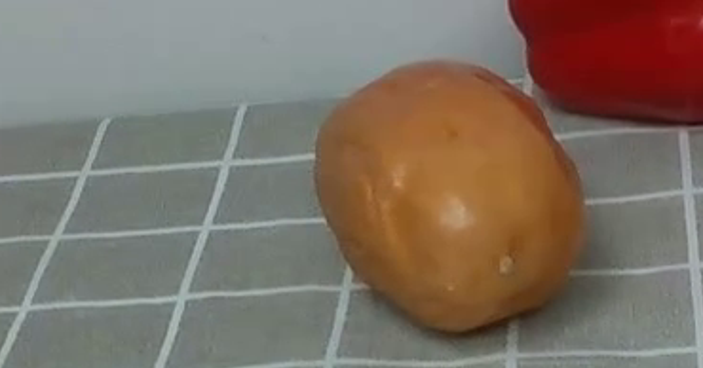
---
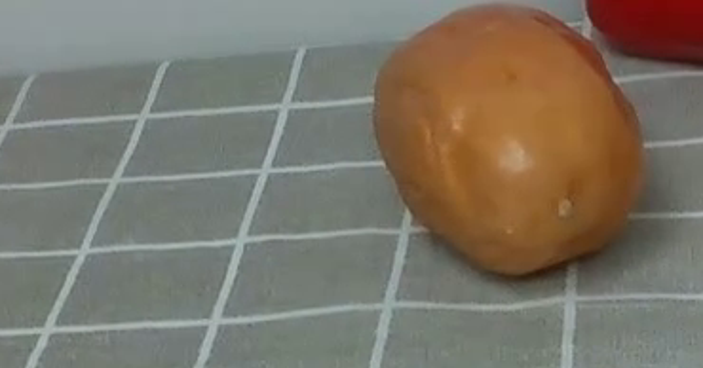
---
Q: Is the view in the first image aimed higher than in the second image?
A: Yes
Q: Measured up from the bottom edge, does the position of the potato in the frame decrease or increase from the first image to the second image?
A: Increase
